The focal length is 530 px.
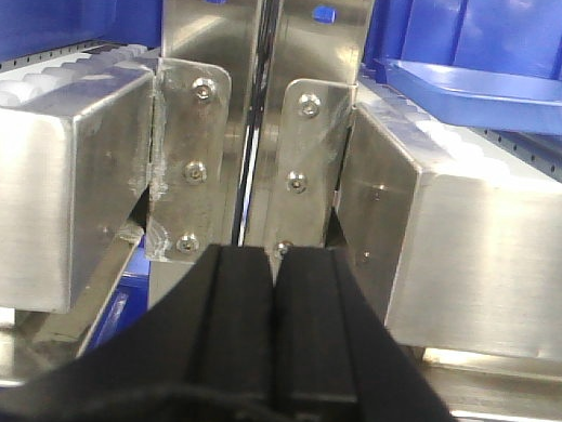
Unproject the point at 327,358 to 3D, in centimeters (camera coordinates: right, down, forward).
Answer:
(0.7, 2.1, 7.9)

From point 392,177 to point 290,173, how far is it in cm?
7.5

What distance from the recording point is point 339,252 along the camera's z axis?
110 mm

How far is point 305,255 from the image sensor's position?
10.7cm

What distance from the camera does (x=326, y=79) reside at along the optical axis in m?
0.28

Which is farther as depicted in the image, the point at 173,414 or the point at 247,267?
the point at 247,267

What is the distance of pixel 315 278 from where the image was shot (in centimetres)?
9.9

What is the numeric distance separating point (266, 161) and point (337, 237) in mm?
88

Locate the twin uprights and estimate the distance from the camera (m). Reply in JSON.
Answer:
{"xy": [271, 63], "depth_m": 0.273}

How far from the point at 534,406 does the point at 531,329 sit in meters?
0.07

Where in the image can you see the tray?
(504,95)

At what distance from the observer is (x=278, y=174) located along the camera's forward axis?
29.5 centimetres

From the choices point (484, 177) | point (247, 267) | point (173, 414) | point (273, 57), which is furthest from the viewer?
point (273, 57)

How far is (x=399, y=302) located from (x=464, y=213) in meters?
0.04

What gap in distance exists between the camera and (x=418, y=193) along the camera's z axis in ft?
0.64

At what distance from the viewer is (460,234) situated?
7.66 inches

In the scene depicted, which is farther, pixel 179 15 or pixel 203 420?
pixel 179 15

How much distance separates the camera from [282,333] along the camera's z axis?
0.09 metres

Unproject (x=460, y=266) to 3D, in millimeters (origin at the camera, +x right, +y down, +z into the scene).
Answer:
(63, 19, 195)
